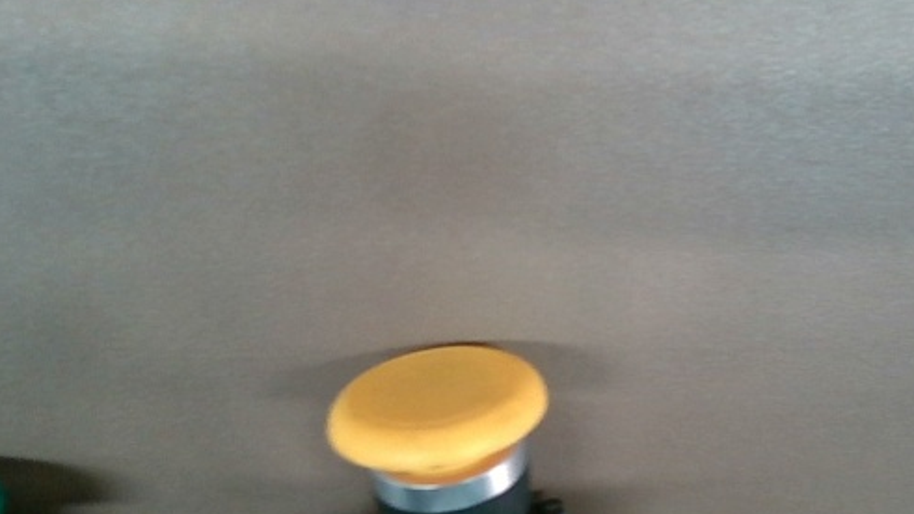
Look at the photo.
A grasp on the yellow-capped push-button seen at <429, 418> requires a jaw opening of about 38 millimeters.
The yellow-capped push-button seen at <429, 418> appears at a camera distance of 126 millimeters.
